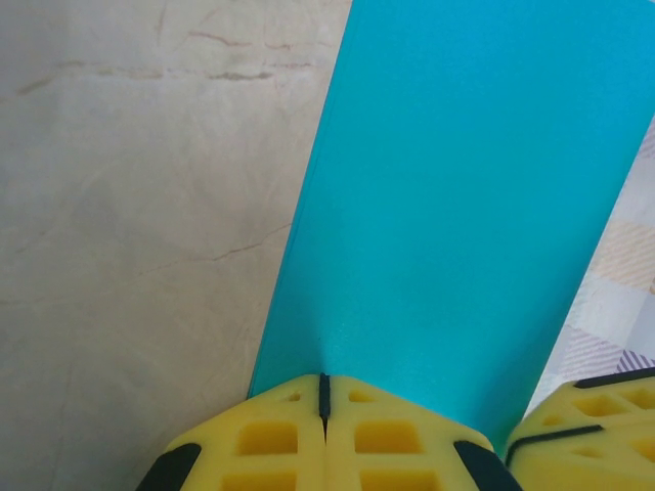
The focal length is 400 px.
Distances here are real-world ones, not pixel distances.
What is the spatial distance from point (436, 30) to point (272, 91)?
1.45 inches

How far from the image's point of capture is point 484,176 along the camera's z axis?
9.5 centimetres

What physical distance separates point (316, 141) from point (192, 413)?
0.176 feet

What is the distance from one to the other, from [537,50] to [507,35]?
0.011m

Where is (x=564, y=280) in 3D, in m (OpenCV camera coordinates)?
(0.075, 0.011, 0.124)

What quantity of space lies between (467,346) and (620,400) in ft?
0.131

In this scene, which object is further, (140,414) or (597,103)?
(597,103)

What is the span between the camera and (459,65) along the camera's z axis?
81mm

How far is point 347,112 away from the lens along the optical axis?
0.073 meters

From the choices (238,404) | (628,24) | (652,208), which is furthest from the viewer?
(652,208)

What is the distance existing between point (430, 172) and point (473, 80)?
0.069ft

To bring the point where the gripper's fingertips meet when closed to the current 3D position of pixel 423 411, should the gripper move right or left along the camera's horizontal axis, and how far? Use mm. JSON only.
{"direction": "right", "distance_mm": 17}

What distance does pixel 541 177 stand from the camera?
0.104 meters

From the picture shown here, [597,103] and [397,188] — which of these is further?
[597,103]

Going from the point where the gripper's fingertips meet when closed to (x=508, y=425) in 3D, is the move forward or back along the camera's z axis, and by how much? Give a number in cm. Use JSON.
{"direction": "forward", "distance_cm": 4.2}

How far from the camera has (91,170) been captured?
4.9 centimetres

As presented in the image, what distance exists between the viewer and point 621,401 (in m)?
0.102

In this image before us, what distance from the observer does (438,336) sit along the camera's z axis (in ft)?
0.345

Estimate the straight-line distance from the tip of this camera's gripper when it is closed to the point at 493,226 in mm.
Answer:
60

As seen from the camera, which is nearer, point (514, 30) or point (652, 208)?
point (514, 30)

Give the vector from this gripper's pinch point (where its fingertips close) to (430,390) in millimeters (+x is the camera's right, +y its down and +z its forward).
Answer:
(29, 4, 18)

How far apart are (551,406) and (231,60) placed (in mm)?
113

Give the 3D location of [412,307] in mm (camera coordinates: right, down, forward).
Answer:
(22, 15, 98)

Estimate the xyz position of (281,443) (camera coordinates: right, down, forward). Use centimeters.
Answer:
(-0.7, 3.5, 7.2)

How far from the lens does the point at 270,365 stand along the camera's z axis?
0.265 ft

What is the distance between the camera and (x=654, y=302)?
1.709ft

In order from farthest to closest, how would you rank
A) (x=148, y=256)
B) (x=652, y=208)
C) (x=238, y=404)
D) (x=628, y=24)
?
1. (x=652, y=208)
2. (x=628, y=24)
3. (x=238, y=404)
4. (x=148, y=256)
